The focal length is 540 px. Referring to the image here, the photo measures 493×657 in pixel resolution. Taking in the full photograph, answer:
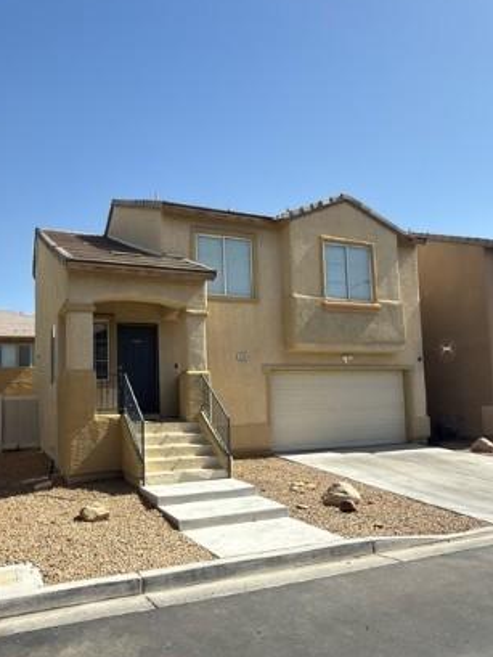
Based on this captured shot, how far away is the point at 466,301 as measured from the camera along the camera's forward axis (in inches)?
739

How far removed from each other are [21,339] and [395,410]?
1788 cm

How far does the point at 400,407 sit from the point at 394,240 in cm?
521

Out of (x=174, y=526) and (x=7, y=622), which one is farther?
(x=174, y=526)

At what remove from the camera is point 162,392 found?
42.3 ft

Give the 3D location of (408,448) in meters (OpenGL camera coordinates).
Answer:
(4.63, -3.52, -15.69)

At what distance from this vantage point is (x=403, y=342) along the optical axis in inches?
663

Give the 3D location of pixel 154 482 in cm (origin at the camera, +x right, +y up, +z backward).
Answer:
(-166, -279, -944)

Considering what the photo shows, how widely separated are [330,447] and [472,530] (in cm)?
764

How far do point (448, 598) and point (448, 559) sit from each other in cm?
138

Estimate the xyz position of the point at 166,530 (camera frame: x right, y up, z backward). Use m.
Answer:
(-1.14, -2.87, -7.37)

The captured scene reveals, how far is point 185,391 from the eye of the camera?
1200 centimetres

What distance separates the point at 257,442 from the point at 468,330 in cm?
886

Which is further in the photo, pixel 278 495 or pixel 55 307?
pixel 55 307

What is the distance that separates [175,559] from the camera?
6182mm

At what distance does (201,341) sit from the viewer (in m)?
12.3

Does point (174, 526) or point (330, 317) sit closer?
point (174, 526)

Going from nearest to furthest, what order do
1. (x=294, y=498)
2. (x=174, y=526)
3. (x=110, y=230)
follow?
(x=174, y=526)
(x=294, y=498)
(x=110, y=230)

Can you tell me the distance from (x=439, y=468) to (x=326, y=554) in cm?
713

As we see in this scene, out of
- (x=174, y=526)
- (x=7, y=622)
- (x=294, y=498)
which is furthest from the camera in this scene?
(x=294, y=498)

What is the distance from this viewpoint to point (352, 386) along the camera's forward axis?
53.5ft

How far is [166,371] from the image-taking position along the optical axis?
42.7 feet

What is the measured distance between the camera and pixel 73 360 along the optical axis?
34.9 ft
